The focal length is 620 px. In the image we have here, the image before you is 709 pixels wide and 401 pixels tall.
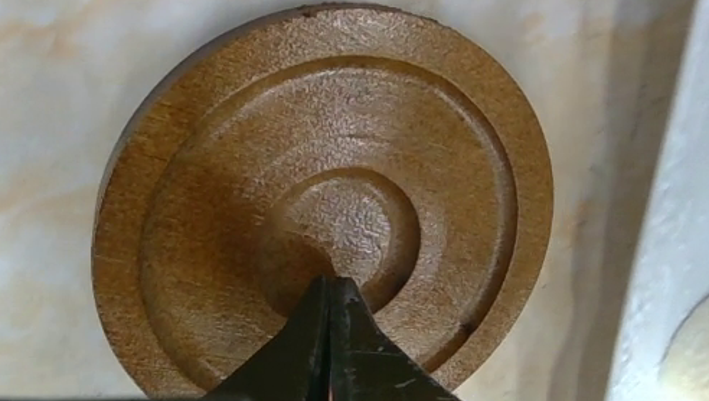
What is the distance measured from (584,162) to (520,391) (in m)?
0.075

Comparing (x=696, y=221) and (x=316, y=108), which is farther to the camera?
(x=696, y=221)

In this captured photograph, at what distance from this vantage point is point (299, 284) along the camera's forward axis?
0.475 ft

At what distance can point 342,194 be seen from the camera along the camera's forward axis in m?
0.140

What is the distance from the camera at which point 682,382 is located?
0.666ft

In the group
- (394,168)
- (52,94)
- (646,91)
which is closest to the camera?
(52,94)

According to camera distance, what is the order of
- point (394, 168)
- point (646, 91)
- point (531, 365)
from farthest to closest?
point (531, 365)
point (646, 91)
point (394, 168)

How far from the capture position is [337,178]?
0.453ft

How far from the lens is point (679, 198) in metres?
0.171

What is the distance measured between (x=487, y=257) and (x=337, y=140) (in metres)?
0.050

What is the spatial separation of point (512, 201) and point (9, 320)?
0.118m

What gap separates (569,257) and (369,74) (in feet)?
0.290

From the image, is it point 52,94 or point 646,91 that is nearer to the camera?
point 52,94

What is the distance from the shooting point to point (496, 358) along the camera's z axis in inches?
7.34

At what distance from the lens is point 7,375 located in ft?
0.449

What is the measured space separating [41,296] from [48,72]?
4.9cm

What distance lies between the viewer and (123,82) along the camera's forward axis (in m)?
0.123

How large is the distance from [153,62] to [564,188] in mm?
110

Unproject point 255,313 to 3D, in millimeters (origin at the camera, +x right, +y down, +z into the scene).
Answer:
(-23, 26, 144)

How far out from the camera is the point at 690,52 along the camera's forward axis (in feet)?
0.453

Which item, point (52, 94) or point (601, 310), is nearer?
point (52, 94)

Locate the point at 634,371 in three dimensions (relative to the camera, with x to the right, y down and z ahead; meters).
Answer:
(0.088, 0.054, 0.198)

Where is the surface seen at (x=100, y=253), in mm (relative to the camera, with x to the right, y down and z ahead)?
(-53, 11, 127)
